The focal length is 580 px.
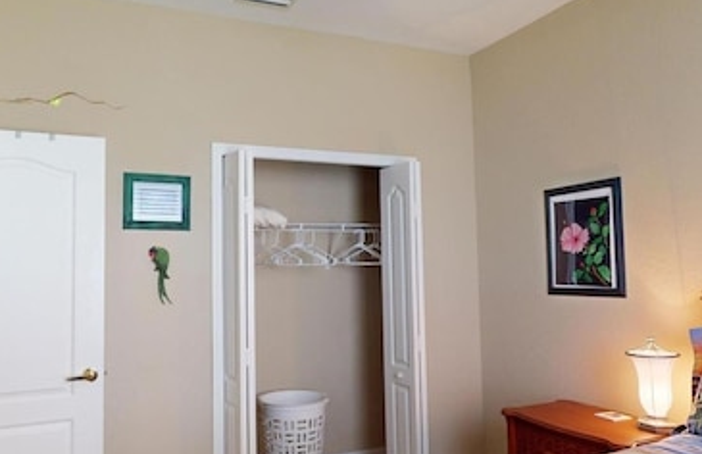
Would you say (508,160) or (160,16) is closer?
(160,16)

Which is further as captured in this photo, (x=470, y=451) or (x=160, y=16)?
(x=470, y=451)

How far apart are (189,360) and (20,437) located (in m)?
0.89

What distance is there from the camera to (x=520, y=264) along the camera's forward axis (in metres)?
3.74

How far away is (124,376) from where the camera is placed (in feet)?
9.47

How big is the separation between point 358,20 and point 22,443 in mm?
2897

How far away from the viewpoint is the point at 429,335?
3835mm

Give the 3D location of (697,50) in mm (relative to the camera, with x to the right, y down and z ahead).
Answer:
(1552, -798, 2843)

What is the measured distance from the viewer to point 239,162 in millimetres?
3098

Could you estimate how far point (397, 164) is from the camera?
3.76m

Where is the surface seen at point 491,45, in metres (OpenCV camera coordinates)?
(0.91, -1.21, 4.00)

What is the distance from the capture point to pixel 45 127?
281 centimetres

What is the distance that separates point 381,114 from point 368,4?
2.40 feet

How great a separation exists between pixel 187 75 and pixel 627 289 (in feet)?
8.49

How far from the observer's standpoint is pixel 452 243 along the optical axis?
3.99m

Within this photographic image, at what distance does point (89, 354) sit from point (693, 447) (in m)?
2.53

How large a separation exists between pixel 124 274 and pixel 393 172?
1805mm

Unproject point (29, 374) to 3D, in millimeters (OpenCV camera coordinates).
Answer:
(-1511, 691, 2561)

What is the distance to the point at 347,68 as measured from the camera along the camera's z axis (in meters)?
3.71

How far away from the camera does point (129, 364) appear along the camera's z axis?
2909 mm

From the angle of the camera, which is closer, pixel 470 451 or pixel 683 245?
pixel 683 245
